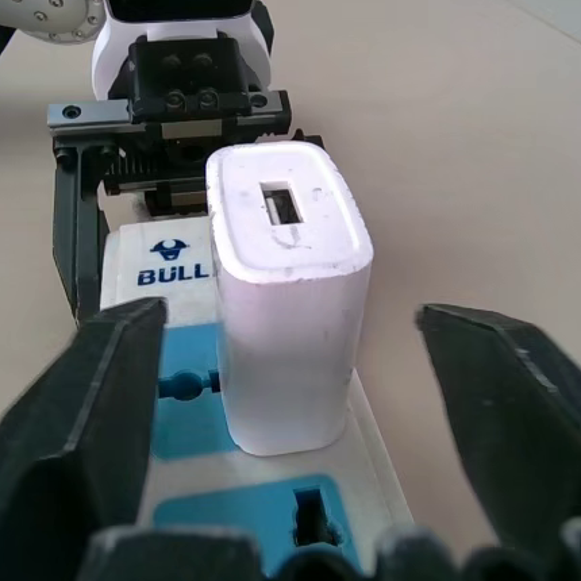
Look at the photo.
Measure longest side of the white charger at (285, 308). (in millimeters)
about 68 millimeters
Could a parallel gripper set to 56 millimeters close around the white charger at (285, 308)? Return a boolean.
true
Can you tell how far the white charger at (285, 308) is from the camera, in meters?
about 0.094 meters
